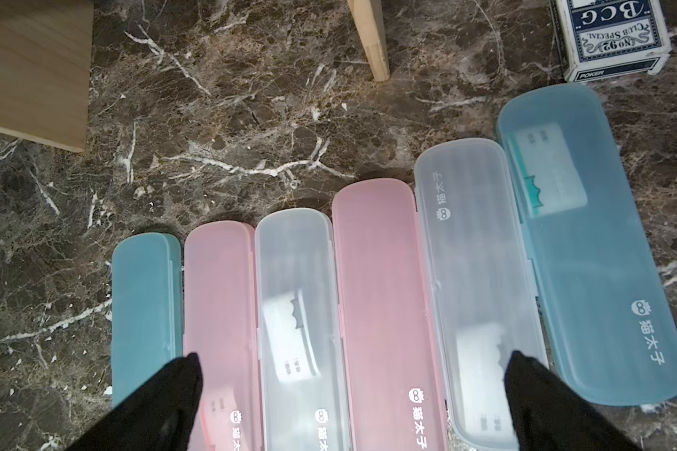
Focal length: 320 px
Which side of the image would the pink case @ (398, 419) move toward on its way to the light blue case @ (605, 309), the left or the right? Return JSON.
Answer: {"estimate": "right"}
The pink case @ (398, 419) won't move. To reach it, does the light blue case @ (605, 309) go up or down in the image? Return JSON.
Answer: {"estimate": "down"}
